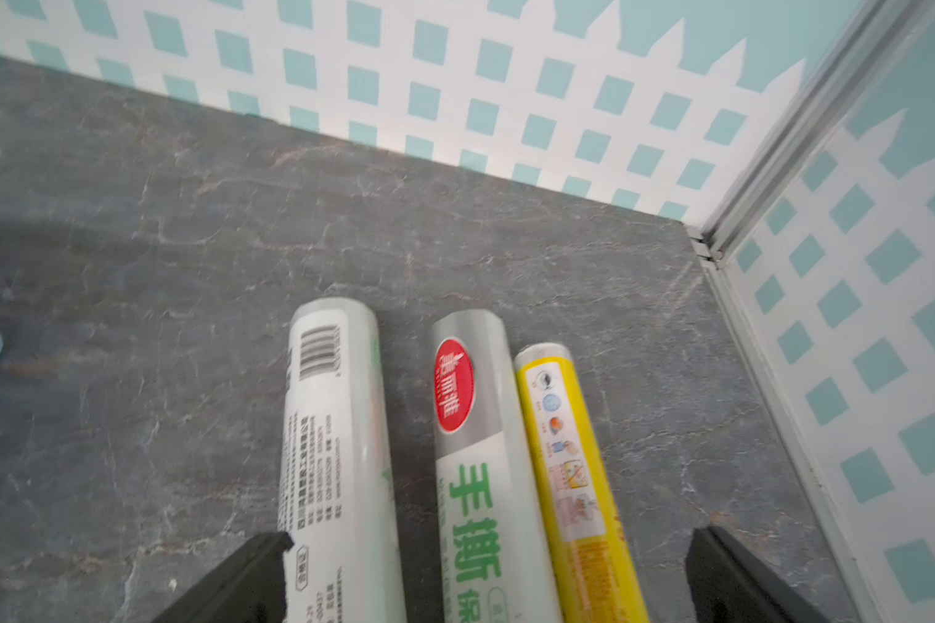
Asked which side of the barcode roll @ (337, 443) the slim yellow roll @ (574, 501) is on, which answer would be the truth, left or right?
Answer:
right
Would a right-to-left scan of this photo reach the barcode roll @ (337, 443) before the slim yellow roll @ (574, 501)?
Answer:
no
